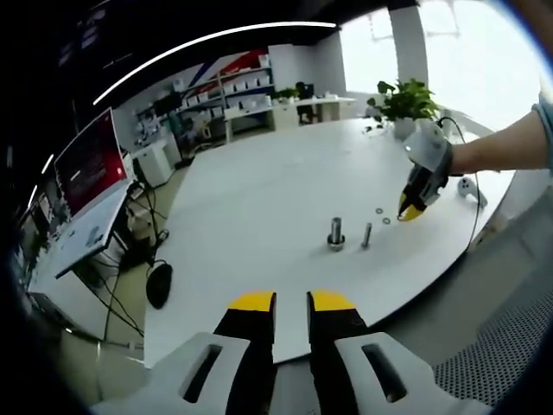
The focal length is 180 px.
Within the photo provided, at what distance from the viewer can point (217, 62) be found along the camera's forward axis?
3.626 m

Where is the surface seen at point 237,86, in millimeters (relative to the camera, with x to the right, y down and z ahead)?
(-1382, -3359, 3974)

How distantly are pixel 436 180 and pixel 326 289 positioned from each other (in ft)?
0.899

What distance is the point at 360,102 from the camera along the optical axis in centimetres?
315.4

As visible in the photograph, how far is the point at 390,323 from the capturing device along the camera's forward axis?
21.5 cm

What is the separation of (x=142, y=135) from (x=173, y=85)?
65.65 inches

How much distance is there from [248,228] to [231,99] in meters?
5.057

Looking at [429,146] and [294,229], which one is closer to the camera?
[429,146]

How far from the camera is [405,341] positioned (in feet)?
0.591

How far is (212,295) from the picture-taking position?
29.7 centimetres

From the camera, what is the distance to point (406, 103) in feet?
2.226

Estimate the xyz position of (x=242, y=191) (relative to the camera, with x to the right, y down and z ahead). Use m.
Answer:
(-0.148, -0.061, 0.576)

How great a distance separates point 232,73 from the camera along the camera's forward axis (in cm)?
380.0

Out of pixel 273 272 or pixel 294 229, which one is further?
pixel 294 229

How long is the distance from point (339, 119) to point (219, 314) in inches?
139.90

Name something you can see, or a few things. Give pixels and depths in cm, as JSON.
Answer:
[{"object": "white table", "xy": [259, 207], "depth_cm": 49.3}]

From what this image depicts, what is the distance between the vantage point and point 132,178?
1.660 metres

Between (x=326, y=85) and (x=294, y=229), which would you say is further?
(x=326, y=85)
